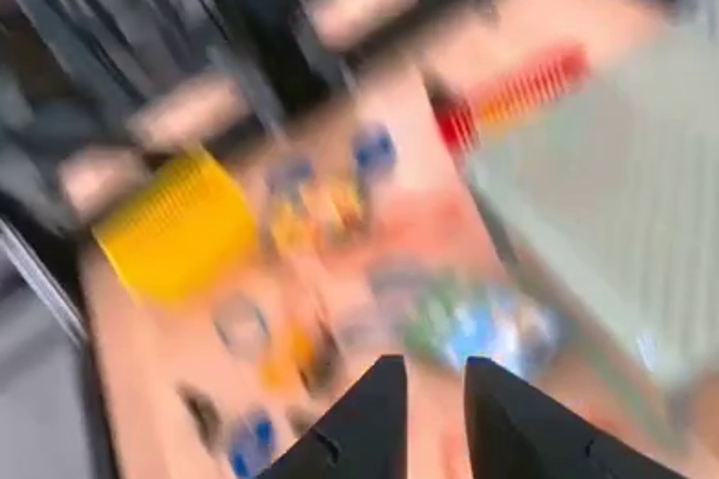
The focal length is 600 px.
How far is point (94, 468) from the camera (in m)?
0.566
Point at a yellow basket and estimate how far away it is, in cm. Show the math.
Location: (178, 237)
Opposite edges: (118, 273), (239, 187)
Size in the image = sqrt((239 - 118)^2 + (273 - 187)^2) = 148 px
Real size: about 15.7 cm
Distance = focal length * real size / size in the image = 600 * 15.7 / 148 = 63.6 cm
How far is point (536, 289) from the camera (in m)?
0.507
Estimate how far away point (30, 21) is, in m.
1.821
